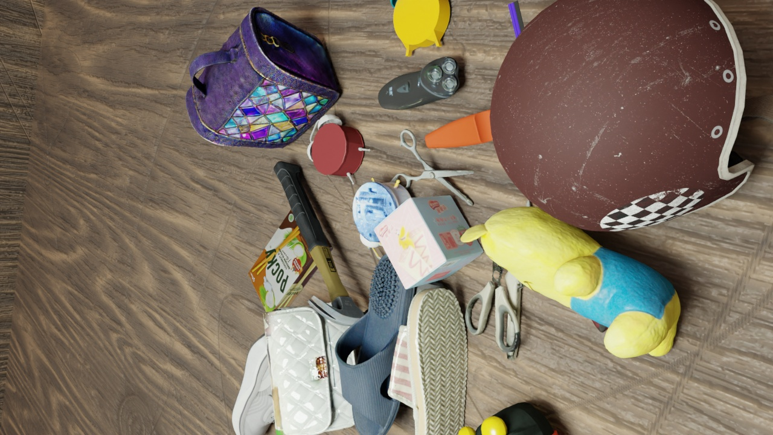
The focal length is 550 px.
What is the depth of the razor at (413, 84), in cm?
77.8
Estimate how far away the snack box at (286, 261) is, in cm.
99.0
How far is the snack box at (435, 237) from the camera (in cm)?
73.0
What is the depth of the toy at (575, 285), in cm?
56.4
